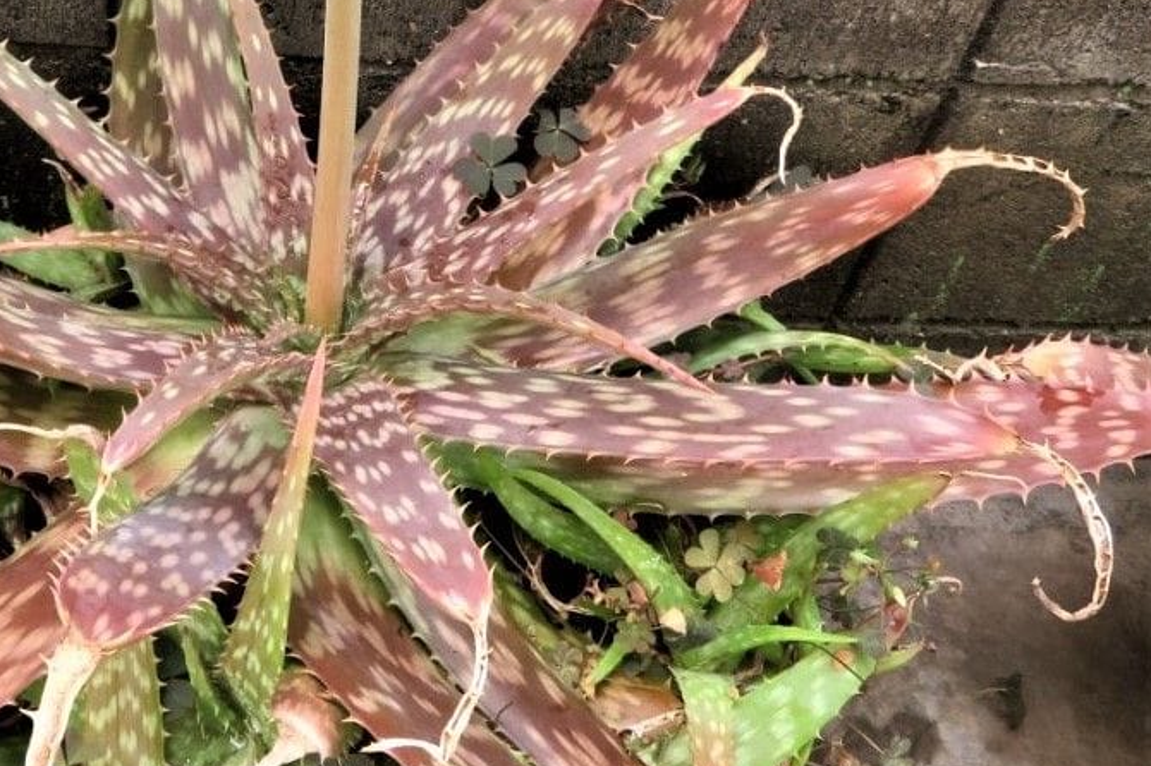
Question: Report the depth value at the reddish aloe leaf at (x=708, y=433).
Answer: About 77.2 centimetres.

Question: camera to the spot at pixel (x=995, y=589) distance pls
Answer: About 112.8 centimetres.

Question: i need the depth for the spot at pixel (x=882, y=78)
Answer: About 105.0 centimetres.

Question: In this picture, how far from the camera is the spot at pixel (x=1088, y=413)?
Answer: About 78.4 centimetres.

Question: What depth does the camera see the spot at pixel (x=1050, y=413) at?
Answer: About 78.8 centimetres.

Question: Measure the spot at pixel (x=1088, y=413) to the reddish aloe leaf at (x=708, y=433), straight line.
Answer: About 13.6 centimetres.

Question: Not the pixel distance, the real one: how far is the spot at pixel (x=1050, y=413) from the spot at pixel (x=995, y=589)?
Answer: About 37.4 centimetres.

